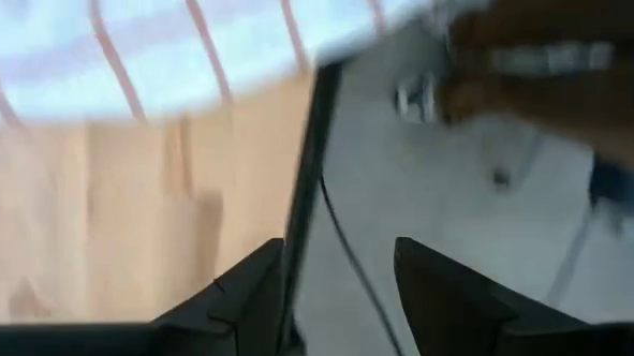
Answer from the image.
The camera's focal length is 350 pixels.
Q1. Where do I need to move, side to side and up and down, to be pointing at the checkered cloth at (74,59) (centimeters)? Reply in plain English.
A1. To line the gripper up with the checkered cloth at (74,59), it should move 15.2 centimeters left and 6.2 centimeters up.

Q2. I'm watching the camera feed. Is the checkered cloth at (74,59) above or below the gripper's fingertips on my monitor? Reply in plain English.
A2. The checkered cloth at (74,59) appears above the gripper's fingertips in the photo.

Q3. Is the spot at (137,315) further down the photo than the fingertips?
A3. Yes.

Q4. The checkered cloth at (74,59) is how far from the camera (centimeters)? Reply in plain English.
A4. The distance from the camera to the checkered cloth at (74,59) comes out to 20.4 centimeters.

